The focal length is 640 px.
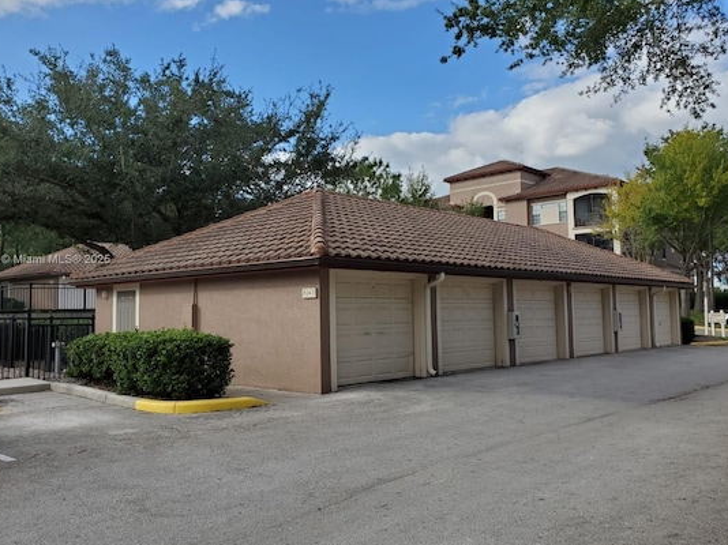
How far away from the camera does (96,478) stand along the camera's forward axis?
248 inches

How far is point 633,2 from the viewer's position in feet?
32.2

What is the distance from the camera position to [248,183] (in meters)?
23.1

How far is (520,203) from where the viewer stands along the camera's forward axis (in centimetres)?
5276

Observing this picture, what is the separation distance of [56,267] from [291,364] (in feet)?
104

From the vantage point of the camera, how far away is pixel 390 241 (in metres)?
14.2

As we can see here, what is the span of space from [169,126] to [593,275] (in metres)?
14.1

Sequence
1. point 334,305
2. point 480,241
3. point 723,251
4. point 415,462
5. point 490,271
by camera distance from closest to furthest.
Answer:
point 415,462 < point 334,305 < point 490,271 < point 480,241 < point 723,251

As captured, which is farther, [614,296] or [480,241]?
[614,296]

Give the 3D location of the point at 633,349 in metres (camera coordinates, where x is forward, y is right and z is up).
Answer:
(22.98, 9.76, -2.79)

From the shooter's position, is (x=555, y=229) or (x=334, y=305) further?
(x=555, y=229)

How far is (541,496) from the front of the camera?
543 centimetres

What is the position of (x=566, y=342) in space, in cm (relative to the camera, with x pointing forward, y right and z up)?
(1878, 599, -207)

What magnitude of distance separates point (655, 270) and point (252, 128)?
17.3 metres

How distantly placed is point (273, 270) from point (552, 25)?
21.9 feet

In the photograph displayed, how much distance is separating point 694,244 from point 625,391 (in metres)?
31.4

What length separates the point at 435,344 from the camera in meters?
14.3

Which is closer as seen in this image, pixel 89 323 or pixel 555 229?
pixel 89 323

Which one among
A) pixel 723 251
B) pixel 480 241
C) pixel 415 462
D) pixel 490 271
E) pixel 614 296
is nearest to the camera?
pixel 415 462

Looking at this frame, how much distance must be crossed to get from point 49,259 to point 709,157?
41.1 metres

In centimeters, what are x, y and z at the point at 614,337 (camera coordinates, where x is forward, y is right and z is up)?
(2164, 854, -221)

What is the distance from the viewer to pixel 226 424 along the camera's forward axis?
8.99 m

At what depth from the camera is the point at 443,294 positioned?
14.9 meters
